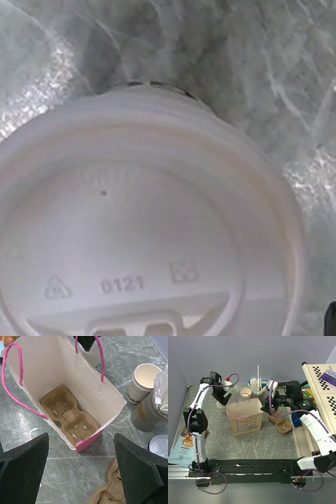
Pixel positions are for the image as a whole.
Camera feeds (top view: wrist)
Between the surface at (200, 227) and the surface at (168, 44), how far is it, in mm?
122 mm
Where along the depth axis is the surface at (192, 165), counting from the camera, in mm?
144 mm
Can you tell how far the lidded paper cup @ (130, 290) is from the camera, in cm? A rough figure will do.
15 cm
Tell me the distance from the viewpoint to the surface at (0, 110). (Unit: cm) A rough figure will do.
26 cm
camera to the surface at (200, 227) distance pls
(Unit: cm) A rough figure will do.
15 cm
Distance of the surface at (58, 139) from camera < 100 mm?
No
